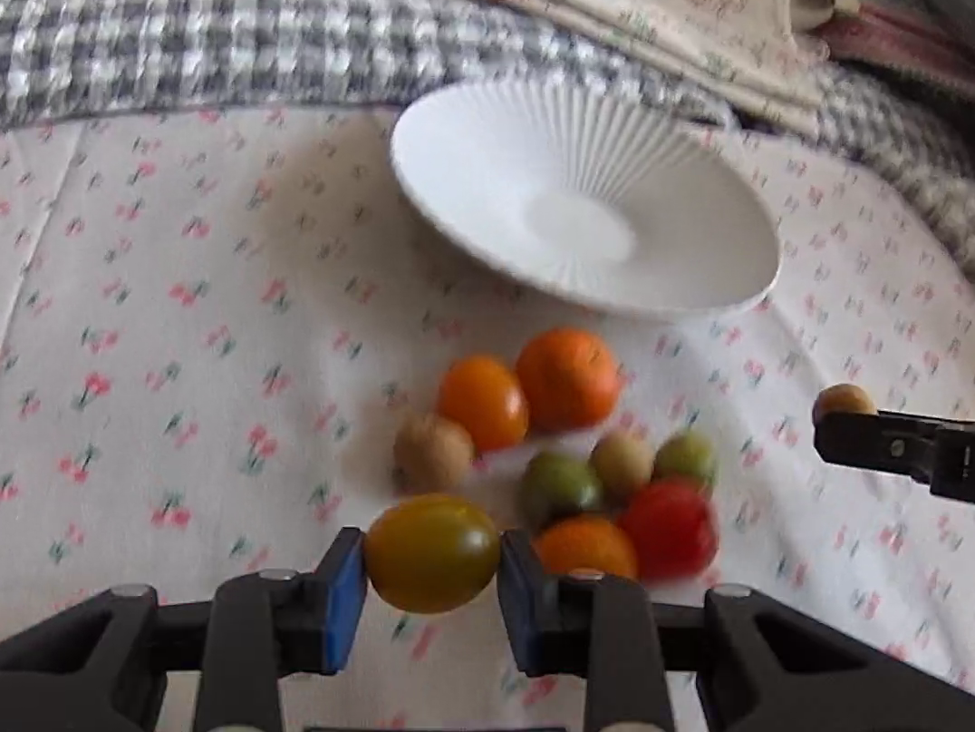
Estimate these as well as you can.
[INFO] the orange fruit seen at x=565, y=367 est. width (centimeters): 3.9
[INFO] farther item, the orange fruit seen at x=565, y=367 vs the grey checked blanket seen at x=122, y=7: grey checked blanket
